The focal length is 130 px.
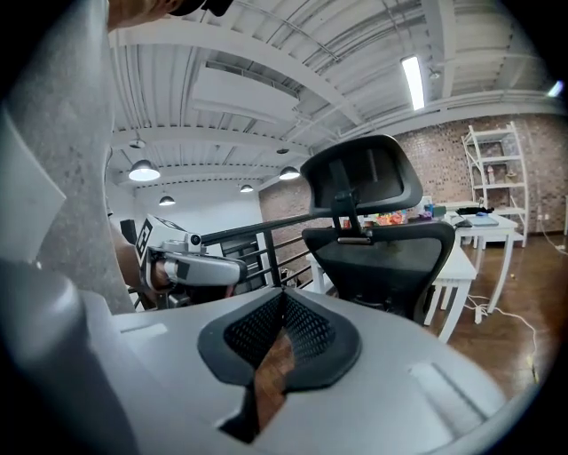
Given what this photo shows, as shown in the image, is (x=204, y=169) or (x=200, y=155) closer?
(x=200, y=155)

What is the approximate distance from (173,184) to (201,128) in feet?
11.751

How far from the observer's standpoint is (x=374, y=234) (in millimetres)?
316

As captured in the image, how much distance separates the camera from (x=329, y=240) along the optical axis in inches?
18.15

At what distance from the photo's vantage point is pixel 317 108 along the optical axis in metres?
2.147

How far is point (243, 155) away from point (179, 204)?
329.6cm

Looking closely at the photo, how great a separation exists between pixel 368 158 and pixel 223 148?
3.860m

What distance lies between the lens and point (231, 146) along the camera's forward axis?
3085 mm

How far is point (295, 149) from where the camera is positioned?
356.3cm

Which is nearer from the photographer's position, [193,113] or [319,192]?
[319,192]

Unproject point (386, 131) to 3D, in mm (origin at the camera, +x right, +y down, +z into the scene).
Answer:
(2284, -2068, 2228)

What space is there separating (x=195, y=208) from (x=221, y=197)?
3.939 feet

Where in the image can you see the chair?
[382,240]

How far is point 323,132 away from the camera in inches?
108.02

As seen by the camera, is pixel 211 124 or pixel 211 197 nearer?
pixel 211 124

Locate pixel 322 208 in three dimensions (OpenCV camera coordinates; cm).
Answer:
(11.9, -4.9, 41.4)

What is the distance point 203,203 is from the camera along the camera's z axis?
16.734 feet

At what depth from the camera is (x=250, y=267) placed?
7.043 m
